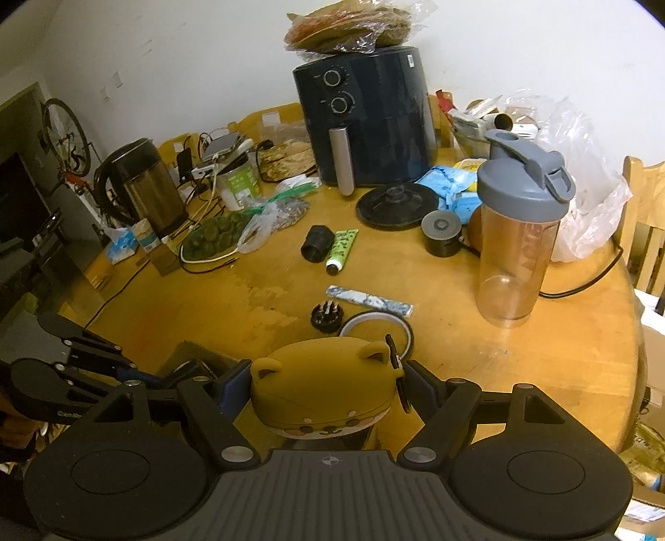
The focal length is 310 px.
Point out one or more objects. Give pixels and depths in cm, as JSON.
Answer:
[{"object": "rounded mustard dog-faced case", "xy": [324, 391], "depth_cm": 10.5}]

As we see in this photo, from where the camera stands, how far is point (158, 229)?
1.729 feet

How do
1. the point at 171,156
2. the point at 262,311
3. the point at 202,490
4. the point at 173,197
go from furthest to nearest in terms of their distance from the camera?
1. the point at 171,156
2. the point at 173,197
3. the point at 262,311
4. the point at 202,490

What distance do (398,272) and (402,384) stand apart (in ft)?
0.889

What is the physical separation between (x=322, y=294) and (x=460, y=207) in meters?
0.236

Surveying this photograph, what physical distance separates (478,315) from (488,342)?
35mm

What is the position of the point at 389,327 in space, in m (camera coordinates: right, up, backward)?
(0.063, -0.042, -0.322)

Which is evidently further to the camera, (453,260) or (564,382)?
(453,260)

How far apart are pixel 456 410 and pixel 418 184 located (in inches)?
18.56

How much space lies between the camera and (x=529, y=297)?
0.252 m

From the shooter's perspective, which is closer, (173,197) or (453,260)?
(453,260)

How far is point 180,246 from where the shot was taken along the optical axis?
1.706 feet

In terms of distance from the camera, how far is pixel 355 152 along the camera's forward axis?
489 millimetres

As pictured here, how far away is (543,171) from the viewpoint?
0.179 m

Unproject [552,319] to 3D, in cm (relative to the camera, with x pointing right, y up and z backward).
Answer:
(24.2, -3.5, -27.0)

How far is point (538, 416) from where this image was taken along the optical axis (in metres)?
0.068

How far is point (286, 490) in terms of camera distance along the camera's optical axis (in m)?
0.045

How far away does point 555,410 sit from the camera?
64mm
